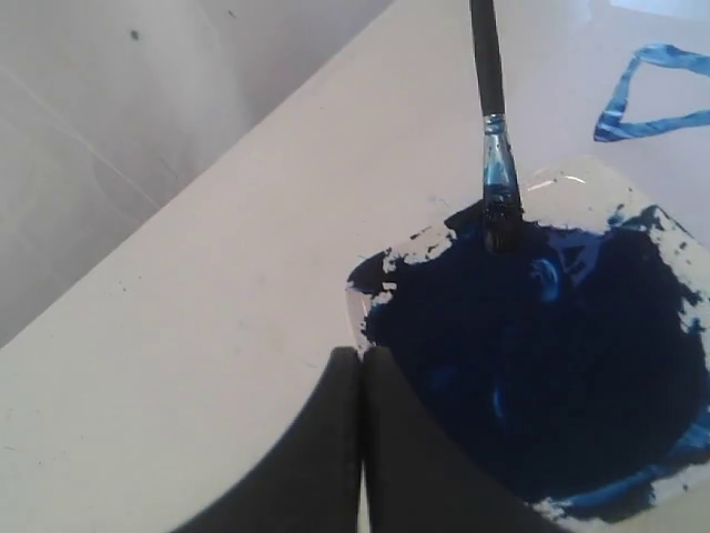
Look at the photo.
Input: The point at column 260, row 56 from the point at column 382, row 405, distance, in mm?
Output: 754 millimeters.
Input: Estimate, in the real 3D scene, the distance from the point at column 169, row 479 to the point at column 123, row 298. Give it in mm.
Output: 241 millimeters.
Input: how far is it the point at column 546, row 179 to the point at column 459, row 368
Give it in mm.
Output: 171 millimeters.
